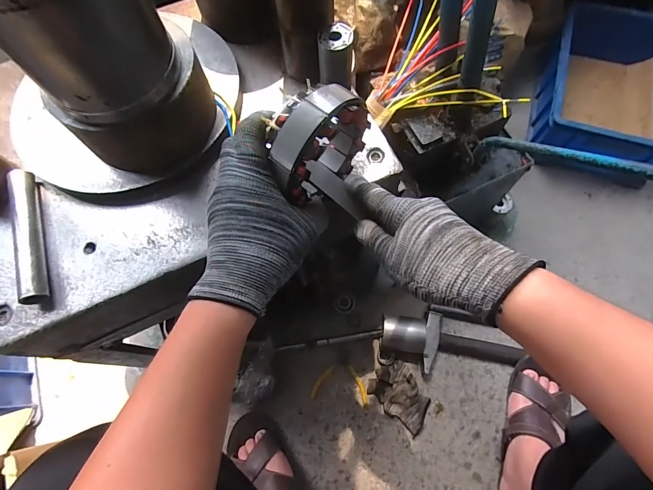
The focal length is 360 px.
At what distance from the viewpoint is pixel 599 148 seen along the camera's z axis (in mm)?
793

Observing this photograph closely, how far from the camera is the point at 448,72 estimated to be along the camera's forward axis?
1.641 feet

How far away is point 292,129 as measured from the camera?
0.283 meters

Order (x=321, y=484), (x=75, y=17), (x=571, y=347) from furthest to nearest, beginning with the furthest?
(x=321, y=484), (x=75, y=17), (x=571, y=347)

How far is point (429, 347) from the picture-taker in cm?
71.7

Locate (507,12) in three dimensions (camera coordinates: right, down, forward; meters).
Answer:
(0.419, -0.537, 0.826)

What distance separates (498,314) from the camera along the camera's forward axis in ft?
0.815

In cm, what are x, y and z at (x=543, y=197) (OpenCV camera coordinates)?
(51.9, -11.3, 85.6)

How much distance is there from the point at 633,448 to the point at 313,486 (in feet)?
1.939

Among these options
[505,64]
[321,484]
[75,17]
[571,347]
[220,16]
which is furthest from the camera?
[505,64]

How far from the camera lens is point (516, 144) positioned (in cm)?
41.7

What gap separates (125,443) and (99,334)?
0.771ft

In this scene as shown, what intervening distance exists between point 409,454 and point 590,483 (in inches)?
15.48

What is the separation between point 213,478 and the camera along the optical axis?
0.862 feet

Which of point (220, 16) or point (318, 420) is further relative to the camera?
point (318, 420)

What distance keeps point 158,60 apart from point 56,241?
225 millimetres

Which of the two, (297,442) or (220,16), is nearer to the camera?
(220,16)

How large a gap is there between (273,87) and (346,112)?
18.9cm

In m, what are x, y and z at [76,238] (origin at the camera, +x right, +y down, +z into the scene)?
(-0.268, -0.007, 0.383)

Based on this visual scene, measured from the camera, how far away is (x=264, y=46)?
1.518 feet

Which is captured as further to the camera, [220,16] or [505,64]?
[505,64]

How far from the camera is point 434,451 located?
68.6 cm

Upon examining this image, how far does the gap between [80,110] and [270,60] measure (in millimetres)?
243
